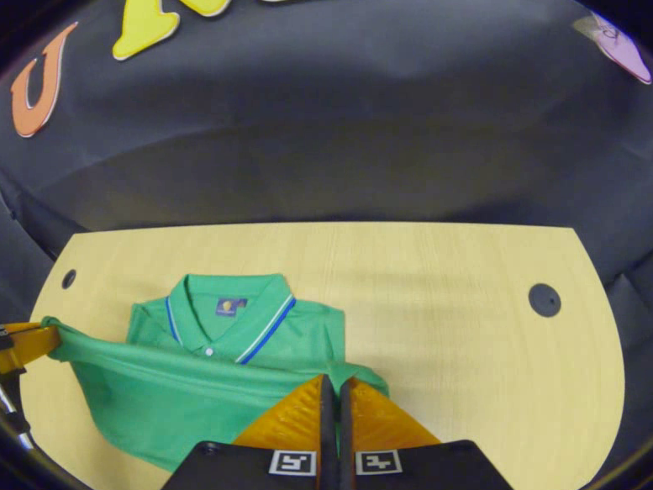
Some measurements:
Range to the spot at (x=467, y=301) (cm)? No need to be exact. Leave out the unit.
29
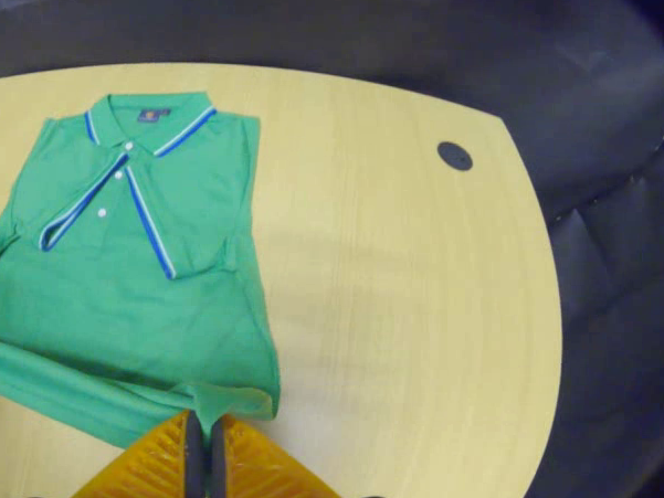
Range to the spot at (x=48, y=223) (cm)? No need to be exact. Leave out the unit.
29
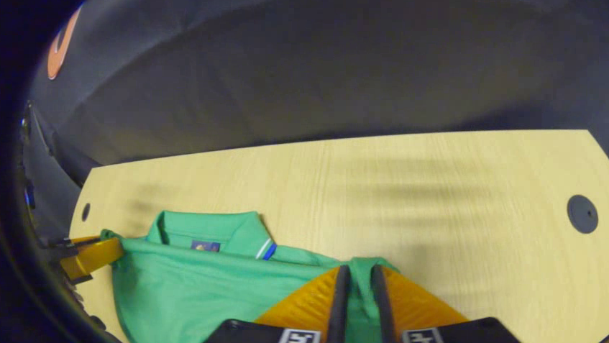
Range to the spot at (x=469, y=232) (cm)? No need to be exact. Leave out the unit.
16
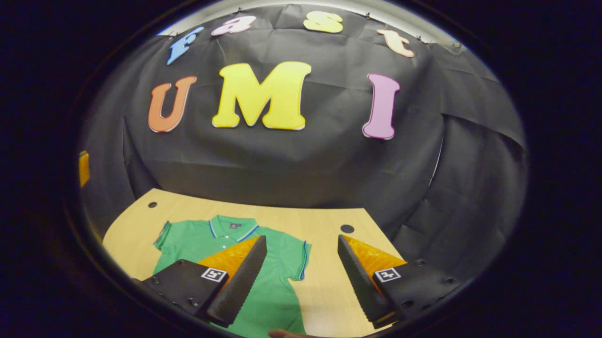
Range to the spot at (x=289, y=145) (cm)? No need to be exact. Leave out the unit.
53
